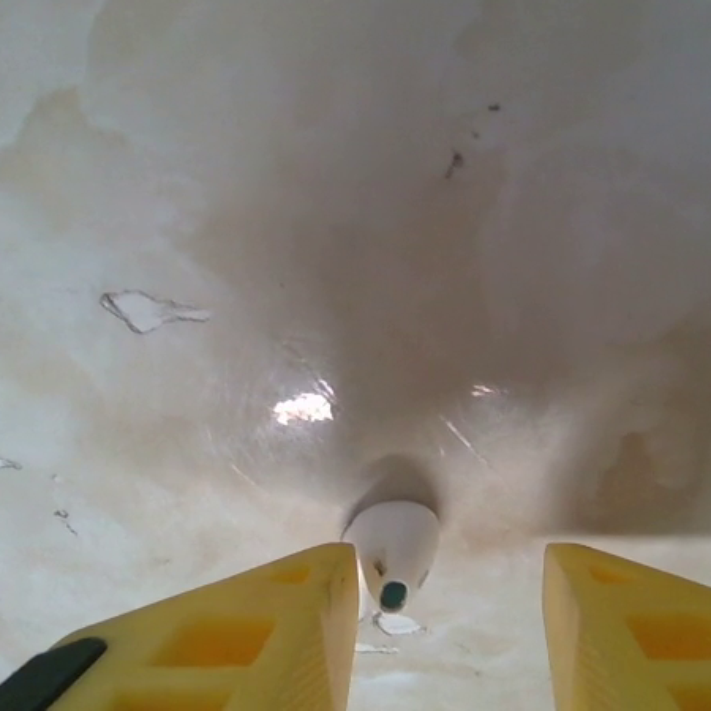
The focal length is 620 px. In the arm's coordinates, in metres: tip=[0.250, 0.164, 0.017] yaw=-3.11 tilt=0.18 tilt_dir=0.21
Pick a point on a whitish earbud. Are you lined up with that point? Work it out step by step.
Whitish earbud: pixel (395, 541)
Spot straight below the gripper: (461, 528)
Offset right in the image ≈ -0.009 m
Offset up in the image ≈ 0.003 m
Image right, in the arm's axes = (cos(yaw), sin(yaw)) = (cos(-3.11), sin(-3.11)) = (-1.000, -0.032)
Image up, in the arm's axes = (-sin(yaw), cos(yaw)) = (0.032, -1.000)
Move = offset right · image right + offset up · image up = -0.009 · (-1.000, -0.032) + 0.003 · (0.032, -1.000) = (0.009, -0.003) m
Target = tip + move = (0.250, 0.164) + (0.009, -0.003) = (0.259, 0.161) m
Length of the move = √(0.009² + (-0.003)²) = 0.009 m
Lined up (within 0.02 m)? 0.009 < 0.02, so yes
